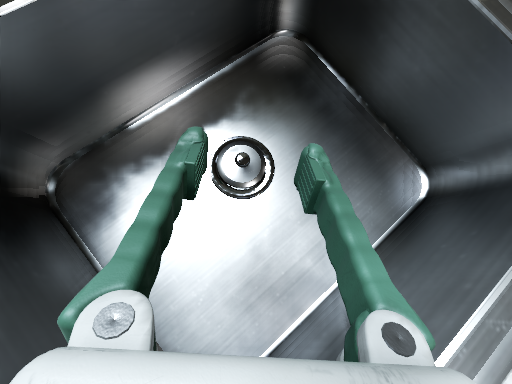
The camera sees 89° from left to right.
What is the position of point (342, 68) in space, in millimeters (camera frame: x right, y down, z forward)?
(133, -190, 400)

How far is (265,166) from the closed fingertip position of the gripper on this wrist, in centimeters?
18.4

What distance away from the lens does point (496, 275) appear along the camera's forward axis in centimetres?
19.4

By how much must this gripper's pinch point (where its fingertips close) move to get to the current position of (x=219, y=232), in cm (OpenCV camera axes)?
(-4.5, 7.5, 16.1)

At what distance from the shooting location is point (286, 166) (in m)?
0.368

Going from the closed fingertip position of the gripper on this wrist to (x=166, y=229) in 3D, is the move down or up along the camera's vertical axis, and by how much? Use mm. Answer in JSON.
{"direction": "down", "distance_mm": 38}

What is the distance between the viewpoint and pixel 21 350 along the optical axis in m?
0.167

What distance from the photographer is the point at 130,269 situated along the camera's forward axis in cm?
8.0

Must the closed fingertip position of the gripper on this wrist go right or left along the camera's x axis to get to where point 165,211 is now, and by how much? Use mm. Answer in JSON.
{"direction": "left", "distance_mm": 35}

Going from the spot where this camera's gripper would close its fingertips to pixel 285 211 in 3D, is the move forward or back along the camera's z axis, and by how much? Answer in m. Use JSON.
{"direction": "forward", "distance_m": 0.178}

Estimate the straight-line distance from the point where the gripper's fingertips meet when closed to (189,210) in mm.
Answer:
188

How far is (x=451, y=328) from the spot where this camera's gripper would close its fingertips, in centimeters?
18.2

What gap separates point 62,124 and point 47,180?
0.264ft

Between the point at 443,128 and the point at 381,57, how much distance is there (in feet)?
0.403

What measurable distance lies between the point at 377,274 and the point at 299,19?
422 mm

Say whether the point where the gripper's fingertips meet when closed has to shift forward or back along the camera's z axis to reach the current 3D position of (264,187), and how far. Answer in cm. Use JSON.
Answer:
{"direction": "forward", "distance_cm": 18.0}

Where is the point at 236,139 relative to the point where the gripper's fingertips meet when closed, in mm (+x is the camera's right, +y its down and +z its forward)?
(-26, -52, 190)

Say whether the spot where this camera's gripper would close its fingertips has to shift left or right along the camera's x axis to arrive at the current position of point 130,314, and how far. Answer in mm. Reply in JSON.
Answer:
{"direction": "left", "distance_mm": 30}

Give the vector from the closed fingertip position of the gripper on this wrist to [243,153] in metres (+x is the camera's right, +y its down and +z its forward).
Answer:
(-0.014, -0.028, 0.160)

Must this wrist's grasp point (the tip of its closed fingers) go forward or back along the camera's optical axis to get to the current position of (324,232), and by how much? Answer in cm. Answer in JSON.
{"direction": "back", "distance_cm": 4.1}
